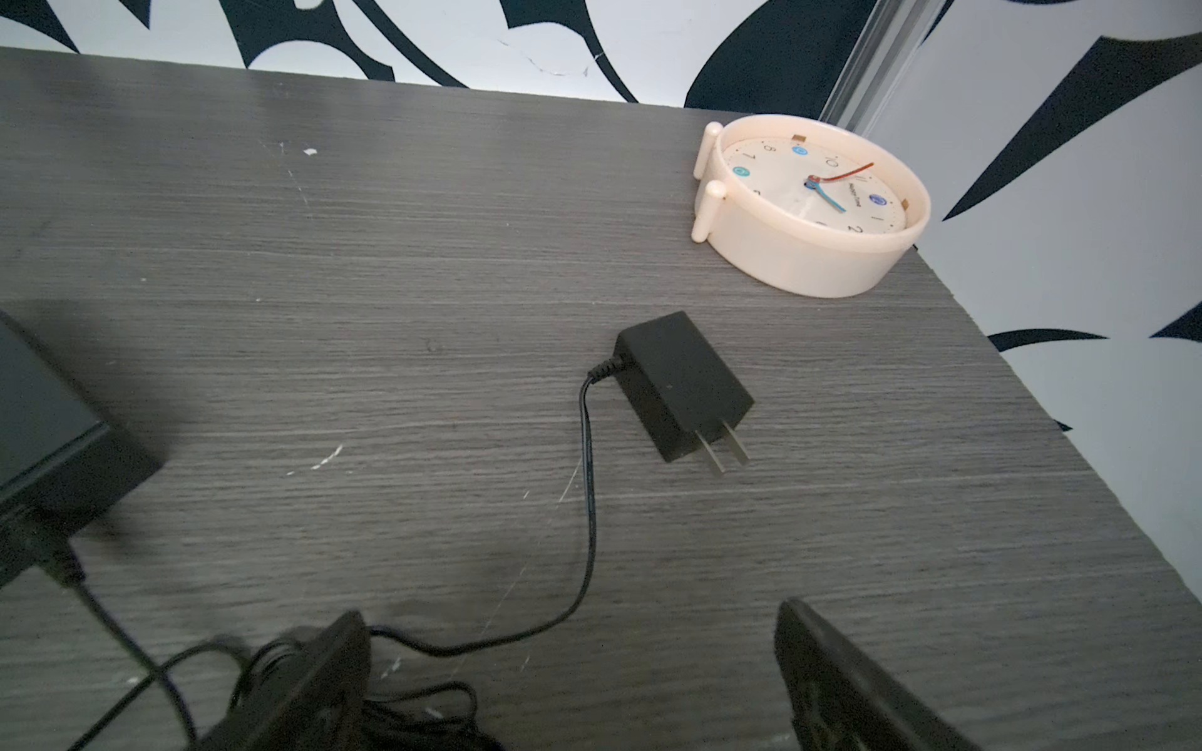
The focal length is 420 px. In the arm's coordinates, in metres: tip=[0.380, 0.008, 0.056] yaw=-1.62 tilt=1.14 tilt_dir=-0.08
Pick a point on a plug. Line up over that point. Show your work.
Plug: at (690, 400)
Spot straight below the gripper: (561, 653)
Gap right in the picture ≈ 0.047 m
Gap up in the picture ≈ 0.073 m
Picture right, in the arm's axes = (cos(yaw), sin(yaw)) = (cos(-1.62), sin(-1.62)) = (-0.049, -0.999)
Picture up, in the arm's axes = (-sin(yaw), cos(yaw)) = (0.999, -0.049)
Move = gap right × picture right + gap up × picture up = 0.047 × (-0.049, -0.999) + 0.073 × (0.999, -0.049) = (0.071, -0.051) m
New position = tip + move = (0.380, 0.008) + (0.071, -0.051) = (0.451, -0.043) m
Distance to move = √(0.071² + (-0.051)²) = 0.087 m
Lined up before the move (within 0.02 m)? 0.087 ≥ 0.02, so no
